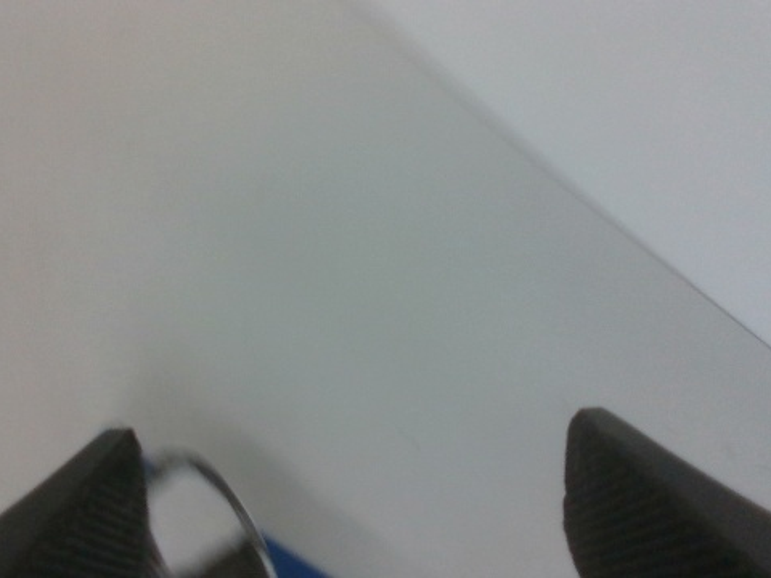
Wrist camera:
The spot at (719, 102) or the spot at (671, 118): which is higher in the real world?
spot at (719, 102)
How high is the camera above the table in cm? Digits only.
37.0
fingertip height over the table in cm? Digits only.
25.6
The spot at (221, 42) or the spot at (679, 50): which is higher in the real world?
spot at (679, 50)
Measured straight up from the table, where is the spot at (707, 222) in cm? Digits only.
2.5
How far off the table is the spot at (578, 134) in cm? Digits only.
1.7
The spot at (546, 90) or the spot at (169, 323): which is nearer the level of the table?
spot at (169, 323)
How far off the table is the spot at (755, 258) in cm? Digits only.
2.6
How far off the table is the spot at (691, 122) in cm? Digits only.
7.8
